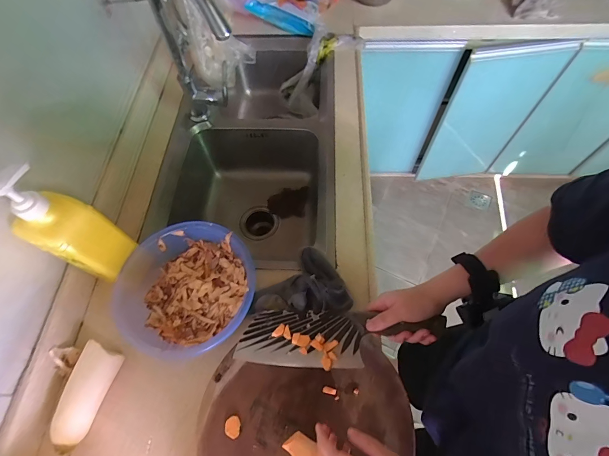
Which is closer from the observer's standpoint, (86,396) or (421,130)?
(86,396)

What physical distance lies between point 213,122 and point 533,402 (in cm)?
85.1

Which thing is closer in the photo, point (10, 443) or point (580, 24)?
point (10, 443)

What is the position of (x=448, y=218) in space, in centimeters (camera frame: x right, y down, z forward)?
(70.8, -4.6, 157.2)

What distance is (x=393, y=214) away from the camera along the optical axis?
160.2cm

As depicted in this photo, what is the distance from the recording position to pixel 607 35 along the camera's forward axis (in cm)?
98.1

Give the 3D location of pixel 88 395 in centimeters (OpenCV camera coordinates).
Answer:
(-32.8, 25.4, 48.5)

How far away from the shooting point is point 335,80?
87.1cm

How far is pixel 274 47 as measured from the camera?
0.974 meters

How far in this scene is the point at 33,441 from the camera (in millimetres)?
474

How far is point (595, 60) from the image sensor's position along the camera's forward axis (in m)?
1.050

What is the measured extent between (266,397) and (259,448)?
0.063 m

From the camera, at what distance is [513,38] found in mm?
982

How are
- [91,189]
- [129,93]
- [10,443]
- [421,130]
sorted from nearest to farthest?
1. [10,443]
2. [91,189]
3. [129,93]
4. [421,130]

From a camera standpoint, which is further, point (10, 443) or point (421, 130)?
point (421, 130)

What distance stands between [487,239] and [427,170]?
42.3 centimetres

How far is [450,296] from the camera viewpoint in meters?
0.419

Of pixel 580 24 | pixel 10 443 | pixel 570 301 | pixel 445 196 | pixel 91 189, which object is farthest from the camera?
pixel 445 196

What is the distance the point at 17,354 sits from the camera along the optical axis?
47.6 centimetres

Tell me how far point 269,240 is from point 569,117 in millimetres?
1328

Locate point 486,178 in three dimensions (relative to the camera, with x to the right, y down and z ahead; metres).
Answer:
(0.965, -0.262, 1.691)

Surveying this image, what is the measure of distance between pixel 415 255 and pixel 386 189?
1.264ft

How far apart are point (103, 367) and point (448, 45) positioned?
1262 millimetres
